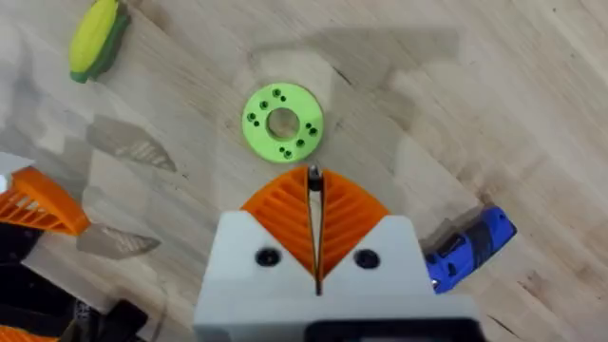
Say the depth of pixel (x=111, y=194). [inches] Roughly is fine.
17 in

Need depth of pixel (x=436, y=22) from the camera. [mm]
365 mm

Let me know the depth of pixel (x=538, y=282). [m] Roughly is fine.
0.46 m

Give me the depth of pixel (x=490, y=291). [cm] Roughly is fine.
47 cm

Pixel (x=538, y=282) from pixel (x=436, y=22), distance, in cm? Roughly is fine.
36 cm

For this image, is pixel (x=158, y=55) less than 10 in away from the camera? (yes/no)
no

